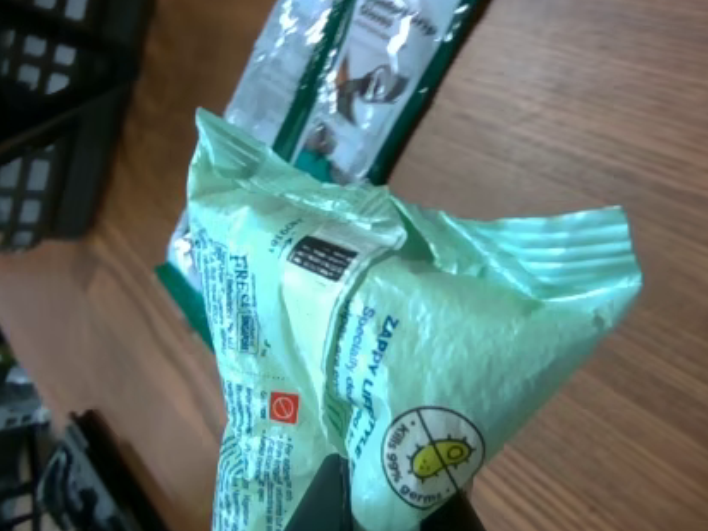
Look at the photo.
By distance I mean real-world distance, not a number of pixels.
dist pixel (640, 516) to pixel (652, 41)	18.4 centimeters
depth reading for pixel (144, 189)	47.2 centimeters
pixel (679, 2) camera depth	20.5 centimeters
